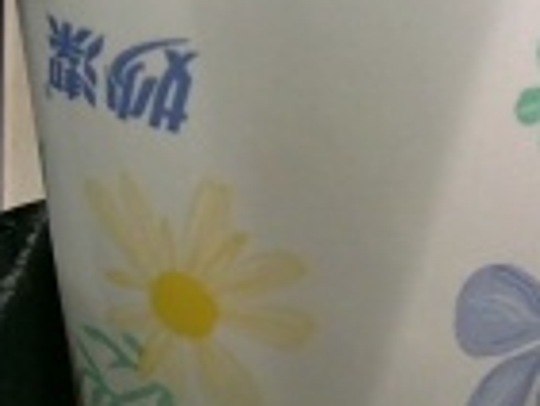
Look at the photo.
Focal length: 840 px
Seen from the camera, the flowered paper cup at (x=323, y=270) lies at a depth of seven centimetres.
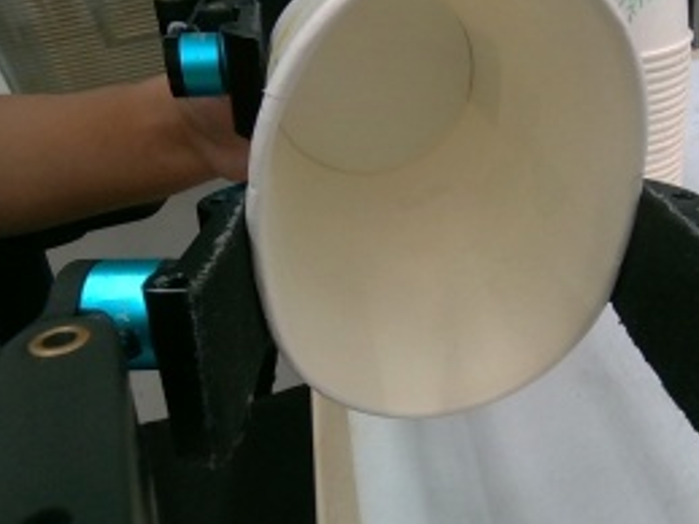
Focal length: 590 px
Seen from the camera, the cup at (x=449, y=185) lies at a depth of fifteen centimetres.
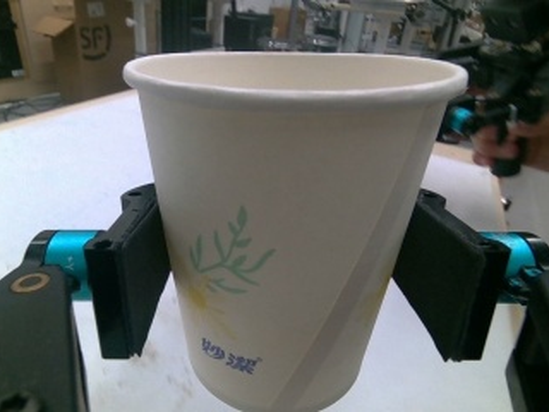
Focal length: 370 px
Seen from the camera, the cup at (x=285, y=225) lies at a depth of seven centimetres.
